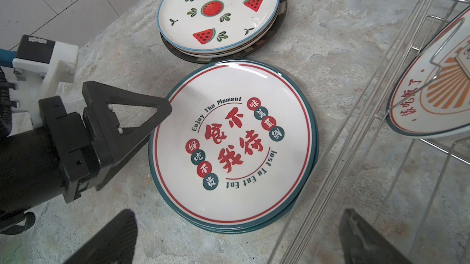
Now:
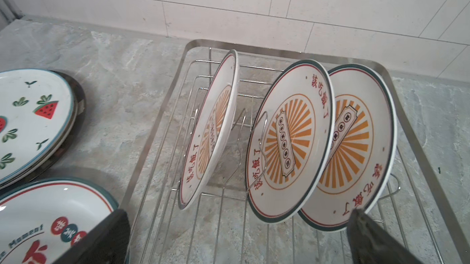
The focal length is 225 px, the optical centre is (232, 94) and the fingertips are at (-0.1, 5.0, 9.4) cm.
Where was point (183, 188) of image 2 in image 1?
[398, 118]
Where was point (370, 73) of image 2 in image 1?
out of view
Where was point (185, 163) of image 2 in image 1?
[393, 95]
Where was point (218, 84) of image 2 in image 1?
out of view
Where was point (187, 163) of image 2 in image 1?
[397, 97]
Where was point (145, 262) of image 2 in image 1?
[324, 174]
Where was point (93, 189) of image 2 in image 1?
[289, 84]
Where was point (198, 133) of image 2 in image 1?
[421, 67]
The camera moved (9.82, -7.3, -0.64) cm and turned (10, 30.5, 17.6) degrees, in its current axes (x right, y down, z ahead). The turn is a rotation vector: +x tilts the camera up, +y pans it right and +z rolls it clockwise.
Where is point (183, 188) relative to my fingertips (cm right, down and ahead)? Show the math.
In image 1: (398, 118)
Lens distortion: small
With the camera's turn undone = (398, 118) rotated by (-10, -30.5, -17.6) degrees = (263, 124)
Disparity in x = 263 - 183 = 80 px
Pixels from centre = 263 - 232 = 31 px
Depth = (focal length * move right - pixels from centre * move ahead) / disparity = (225 * 9.82 - 31 * (-0.64)) / 80 = (2209.5 - (-19.84)) / 80 = 2229.34 / 80 = 27.9 cm
Right of the camera ~ -6.0 cm
Down from the camera ~ 10.8 cm
From the fingertips = (right, down, depth) - fingertips = (-6.0, 10.8, 27.9) - (-0.1, 5.0, 9.4) = (-5.9, 5.8, 18.5) cm
Between the fingers? no
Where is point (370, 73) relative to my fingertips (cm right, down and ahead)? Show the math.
In image 1: out of view, so can't triangulate
Estimated depth ~ 23.4 cm
Right of the camera = (x - centre x) * depth / focal length = (370 - 232) * 23.4 / 225 = 14.4 cm
Down from the camera = (y - centre y) * depth / focal length = (73 - 94) * 23.4 / 225 = -2.2 cm
From the fingertips = (right, down, depth) - fingertips = (14.4, -2.2, 23.4) - (-0.1, 5.0, 9.4) = (14.5, -7.2, 14.0) cm
Between the fingers? no
